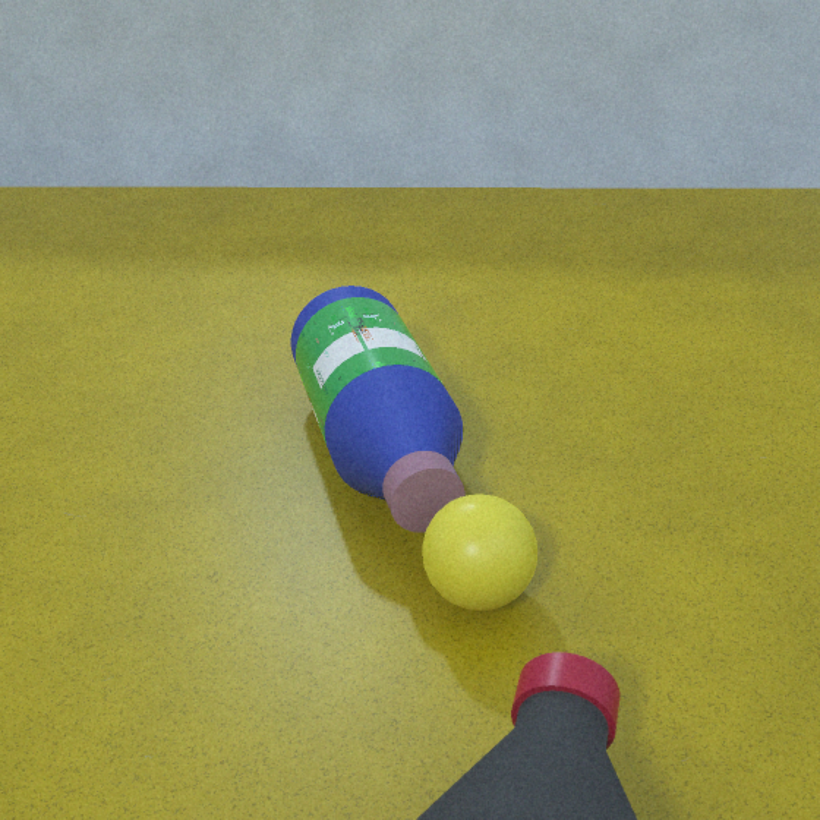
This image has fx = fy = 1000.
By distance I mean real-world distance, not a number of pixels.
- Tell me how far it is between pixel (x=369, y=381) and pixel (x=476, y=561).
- 10 cm.
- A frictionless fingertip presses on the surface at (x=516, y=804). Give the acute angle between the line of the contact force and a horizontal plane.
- 83 deg.
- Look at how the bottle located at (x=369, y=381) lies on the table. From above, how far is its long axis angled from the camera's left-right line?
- 75 deg.
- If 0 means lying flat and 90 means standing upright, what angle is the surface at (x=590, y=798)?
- 35 deg.
